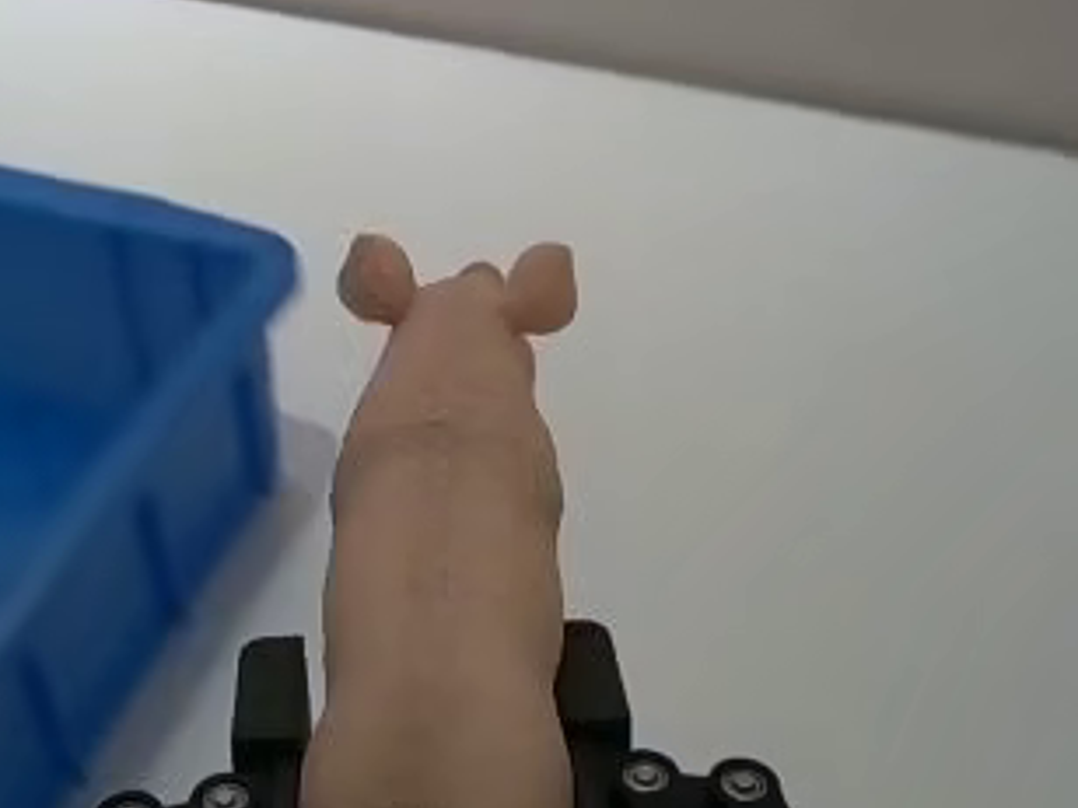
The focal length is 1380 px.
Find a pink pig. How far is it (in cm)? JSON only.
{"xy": [435, 795], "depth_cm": 14.3}
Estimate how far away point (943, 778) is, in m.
0.30
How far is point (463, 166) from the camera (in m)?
0.50
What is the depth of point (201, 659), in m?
0.33
